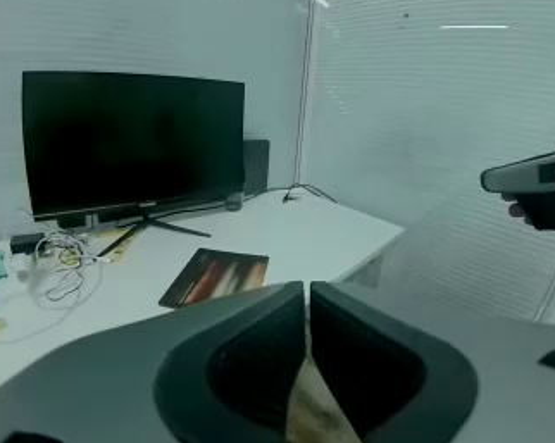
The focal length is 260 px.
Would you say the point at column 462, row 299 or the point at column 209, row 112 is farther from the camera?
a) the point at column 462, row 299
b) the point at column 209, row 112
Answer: a) the point at column 462, row 299
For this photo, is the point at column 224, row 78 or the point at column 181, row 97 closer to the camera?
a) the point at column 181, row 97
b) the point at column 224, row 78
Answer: a) the point at column 181, row 97
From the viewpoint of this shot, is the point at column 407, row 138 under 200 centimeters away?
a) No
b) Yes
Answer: b) Yes
